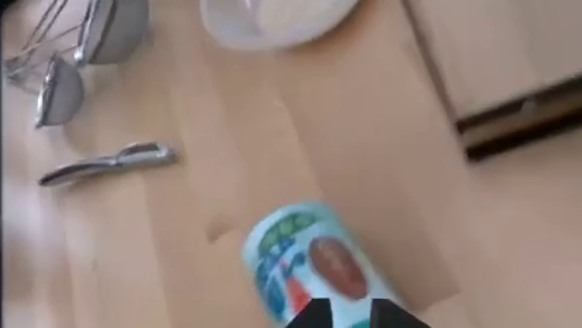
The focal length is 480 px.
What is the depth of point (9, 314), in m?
0.43
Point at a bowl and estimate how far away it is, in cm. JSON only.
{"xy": [271, 9], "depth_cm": 38.3}
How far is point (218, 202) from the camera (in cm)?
35.7
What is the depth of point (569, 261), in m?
0.24
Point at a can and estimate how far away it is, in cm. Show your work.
Position in the image: (306, 262)
Edge pixels: (277, 325), (368, 258)
Apparent size = sqrt((368 - 277)**2 + (325 - 258)**2) = 113 px
Physical size ~ 5.7 cm
Distance from the camera = focal length * physical size / apparent size = 480 * 5.7 / 113 = 24.2 cm
